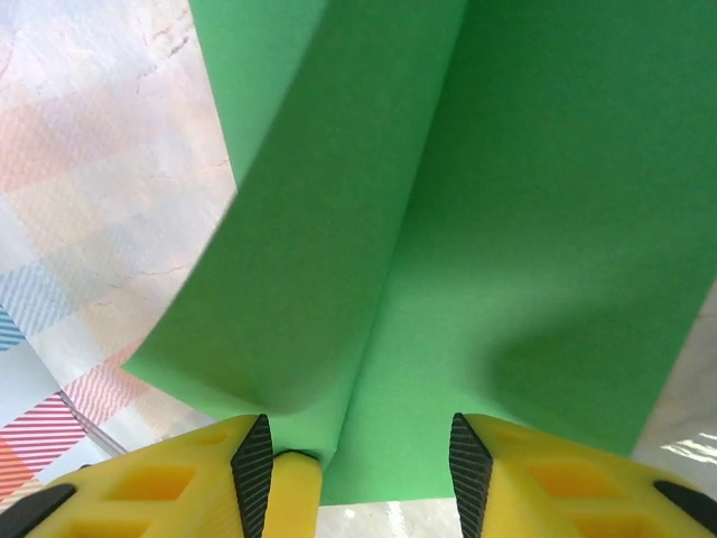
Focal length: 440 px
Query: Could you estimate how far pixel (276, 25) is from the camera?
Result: 0.081 metres
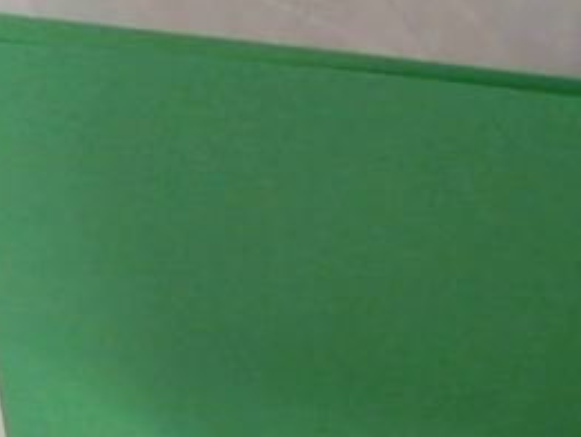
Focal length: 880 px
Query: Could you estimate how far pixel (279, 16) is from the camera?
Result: 0.079 metres
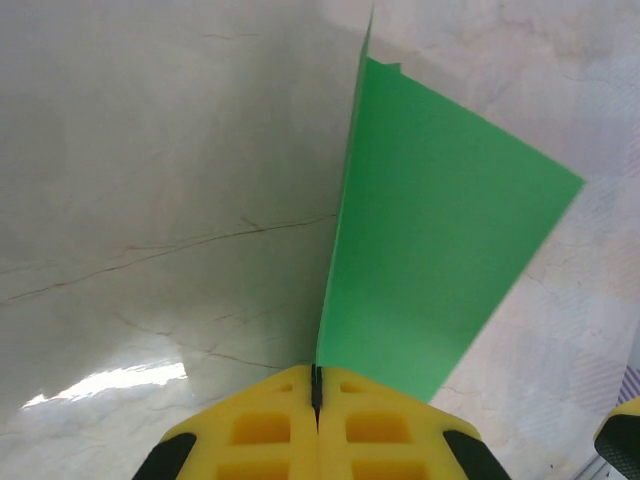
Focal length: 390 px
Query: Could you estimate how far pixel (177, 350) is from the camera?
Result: 0.112 metres
